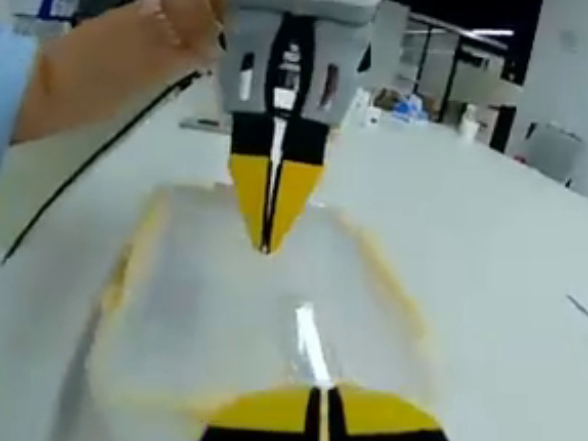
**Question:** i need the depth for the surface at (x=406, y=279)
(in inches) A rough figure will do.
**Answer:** 16 inches, roughly.

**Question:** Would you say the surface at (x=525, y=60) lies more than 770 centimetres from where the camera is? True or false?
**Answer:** false

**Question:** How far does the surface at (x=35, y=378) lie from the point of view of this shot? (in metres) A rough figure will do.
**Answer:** Somewhere near 0.20 metres.

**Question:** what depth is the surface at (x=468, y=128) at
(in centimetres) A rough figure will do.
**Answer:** 159 centimetres from the camera.

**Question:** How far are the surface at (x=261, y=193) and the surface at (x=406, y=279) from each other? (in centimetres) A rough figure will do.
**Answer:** Just about 24 centimetres.

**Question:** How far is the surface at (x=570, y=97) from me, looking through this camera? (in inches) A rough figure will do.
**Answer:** 105 inches or so.

